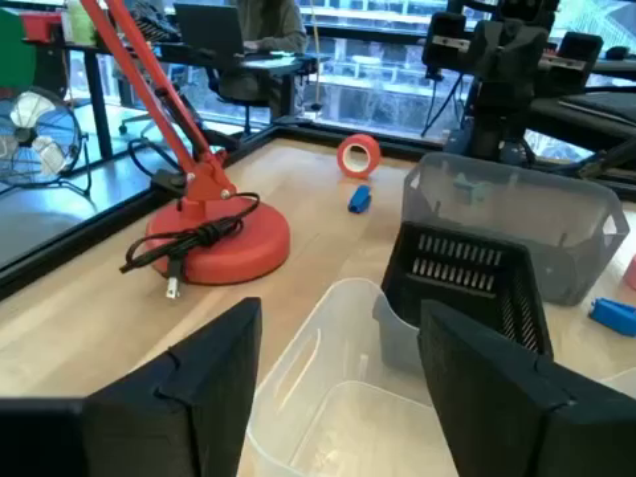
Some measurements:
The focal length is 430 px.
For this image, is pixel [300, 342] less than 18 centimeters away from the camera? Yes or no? no
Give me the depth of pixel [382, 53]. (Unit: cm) 334 centimeters from the camera.
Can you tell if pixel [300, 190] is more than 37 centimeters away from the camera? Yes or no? yes
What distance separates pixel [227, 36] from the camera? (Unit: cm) Estimated at 218 centimeters.
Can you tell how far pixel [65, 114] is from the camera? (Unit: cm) Depth: 248 centimeters.
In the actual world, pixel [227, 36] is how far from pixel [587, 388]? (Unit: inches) 95 inches
